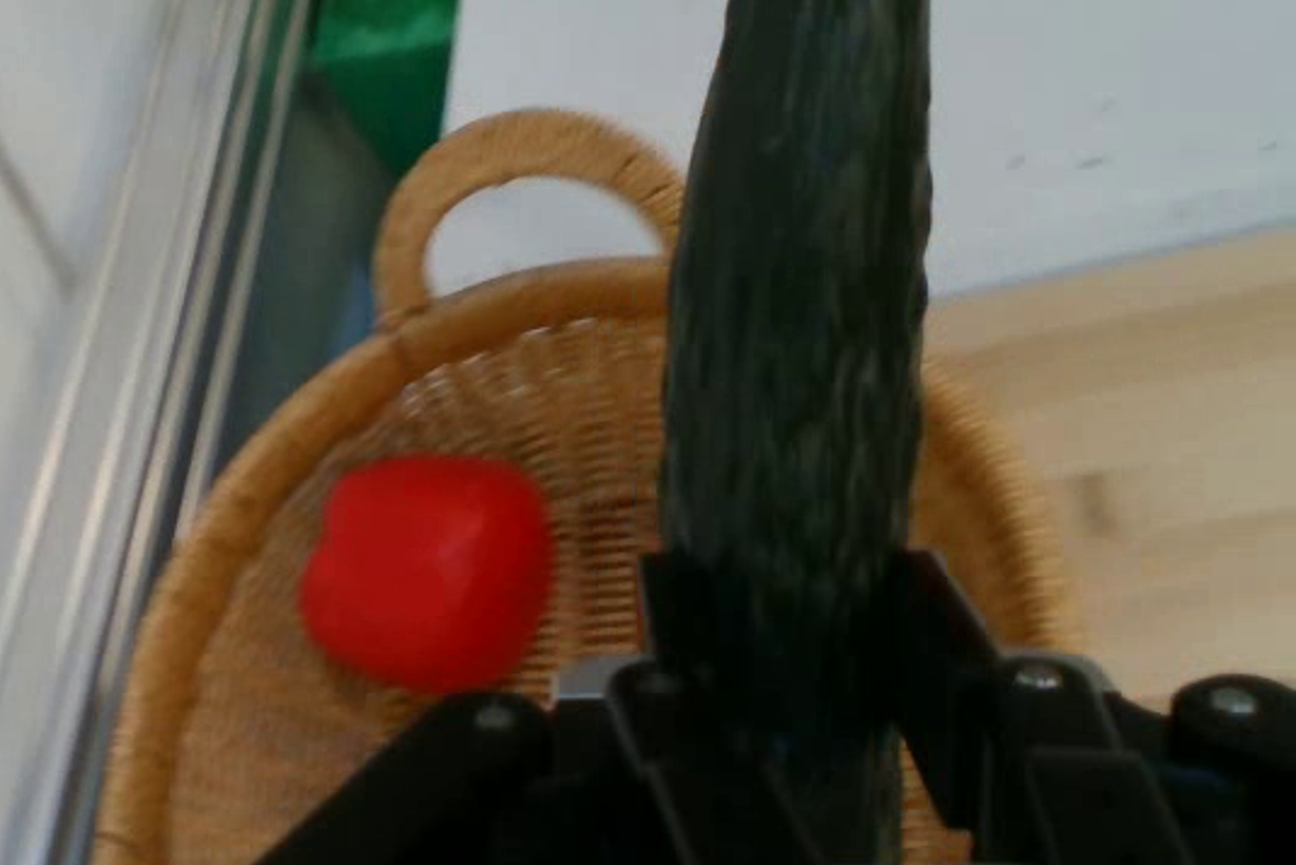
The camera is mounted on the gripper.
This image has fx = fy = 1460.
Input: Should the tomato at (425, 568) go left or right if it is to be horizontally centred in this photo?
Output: Right.
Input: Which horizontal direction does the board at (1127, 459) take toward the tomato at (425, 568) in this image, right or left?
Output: Left.
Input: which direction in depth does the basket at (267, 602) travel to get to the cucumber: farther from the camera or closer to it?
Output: Closer.
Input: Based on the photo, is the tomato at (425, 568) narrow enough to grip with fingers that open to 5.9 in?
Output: Yes.
